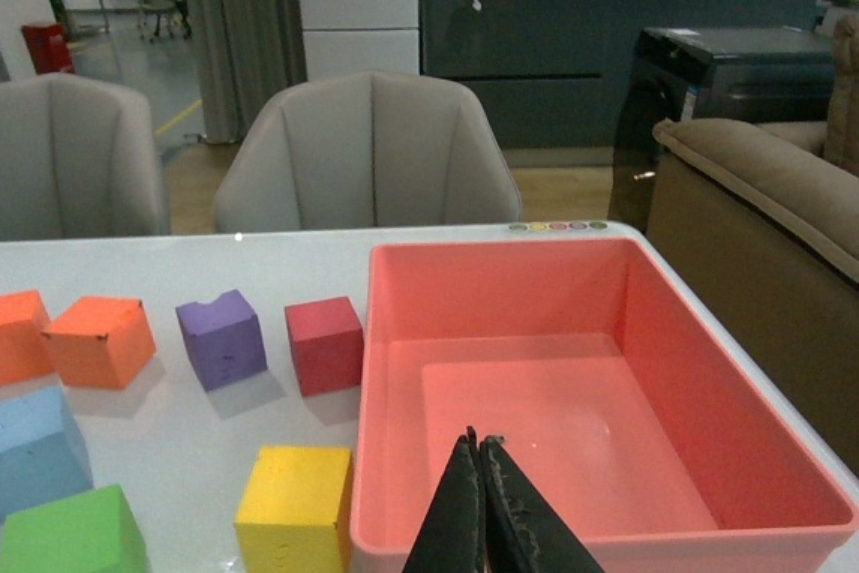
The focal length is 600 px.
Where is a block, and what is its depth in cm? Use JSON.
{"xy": [293, 516], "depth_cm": 34.3}
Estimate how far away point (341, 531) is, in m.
0.350
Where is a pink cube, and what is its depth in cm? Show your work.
Location: (326, 338)
Opposite edges: (320, 300), (334, 389)
Size in pixels = √((334 - 320)² + (389 - 300)²) = 90 px
Real size ≈ 8.1 cm
Distance from the camera = focal length · real size / size in pixels = 600 · 8.1 / 90 = 54.0 cm
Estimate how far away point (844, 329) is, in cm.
103.9
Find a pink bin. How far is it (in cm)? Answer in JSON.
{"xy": [559, 345], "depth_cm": 58.5}
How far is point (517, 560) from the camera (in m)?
0.072
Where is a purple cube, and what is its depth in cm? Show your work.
Location: (219, 330)
Opposite edges: (213, 304), (236, 380)
Size in pixels = √((236 - 213)² + (380 - 304)²) = 79 px
Real size ≈ 7.2 cm
Distance from the camera = focal length · real size / size in pixels = 600 · 7.2 / 79 = 54.7 cm
